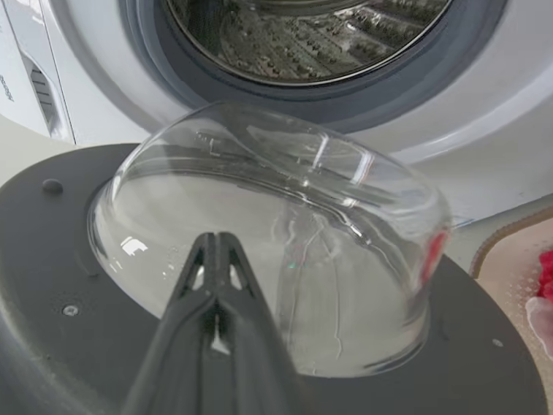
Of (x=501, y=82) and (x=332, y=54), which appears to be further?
(x=332, y=54)

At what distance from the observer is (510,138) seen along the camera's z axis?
1.543 feet

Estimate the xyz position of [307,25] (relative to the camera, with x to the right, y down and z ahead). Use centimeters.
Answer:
(5.9, -36.4, 75.7)

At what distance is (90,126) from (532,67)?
0.52m

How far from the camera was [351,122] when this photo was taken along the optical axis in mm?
492

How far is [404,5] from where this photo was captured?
2.163 feet

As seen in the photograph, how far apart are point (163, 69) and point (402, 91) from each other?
0.901 feet

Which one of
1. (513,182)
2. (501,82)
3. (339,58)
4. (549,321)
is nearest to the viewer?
(501,82)

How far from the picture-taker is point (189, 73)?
0.45 metres

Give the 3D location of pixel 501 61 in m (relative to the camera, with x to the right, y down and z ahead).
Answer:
(0.212, -0.139, 0.387)

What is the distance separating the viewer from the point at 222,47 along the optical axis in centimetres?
64.5

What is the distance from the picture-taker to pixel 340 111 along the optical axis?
502mm

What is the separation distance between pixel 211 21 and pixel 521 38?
49.2 centimetres

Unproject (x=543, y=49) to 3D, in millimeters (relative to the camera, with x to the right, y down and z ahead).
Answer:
(239, -143, 369)

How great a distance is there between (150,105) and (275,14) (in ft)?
1.37

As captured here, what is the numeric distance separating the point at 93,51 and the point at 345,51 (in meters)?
0.47

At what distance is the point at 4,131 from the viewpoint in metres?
1.08

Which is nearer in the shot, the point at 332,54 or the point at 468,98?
the point at 468,98

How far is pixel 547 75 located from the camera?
388 millimetres

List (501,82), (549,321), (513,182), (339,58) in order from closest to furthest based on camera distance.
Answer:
(501,82)
(549,321)
(513,182)
(339,58)

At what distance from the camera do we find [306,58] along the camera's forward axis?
704 mm

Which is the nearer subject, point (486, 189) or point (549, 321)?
point (549, 321)

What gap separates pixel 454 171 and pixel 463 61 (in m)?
0.19
